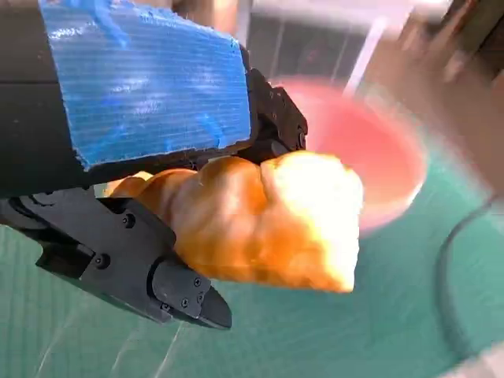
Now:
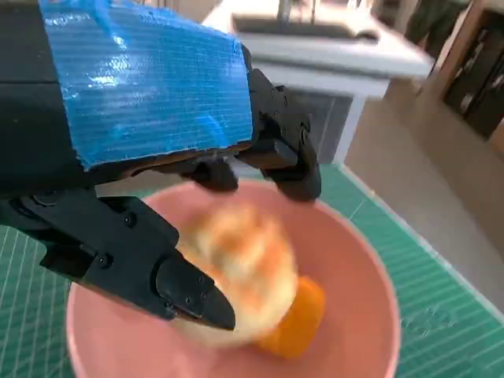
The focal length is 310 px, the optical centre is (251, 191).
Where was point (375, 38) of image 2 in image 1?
out of view
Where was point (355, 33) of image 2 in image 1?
out of view
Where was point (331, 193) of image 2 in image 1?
hidden
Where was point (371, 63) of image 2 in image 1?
out of view
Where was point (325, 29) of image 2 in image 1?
out of view
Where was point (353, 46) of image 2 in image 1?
out of view
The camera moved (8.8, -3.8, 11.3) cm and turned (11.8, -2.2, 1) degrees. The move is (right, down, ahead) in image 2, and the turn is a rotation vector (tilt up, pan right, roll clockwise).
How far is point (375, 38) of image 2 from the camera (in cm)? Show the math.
Match in image 1: out of view, so can't triangulate
Depth by eye: about 95.1 cm
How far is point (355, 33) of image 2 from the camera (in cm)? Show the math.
Match in image 1: out of view, so can't triangulate
Depth by eye: about 94.5 cm
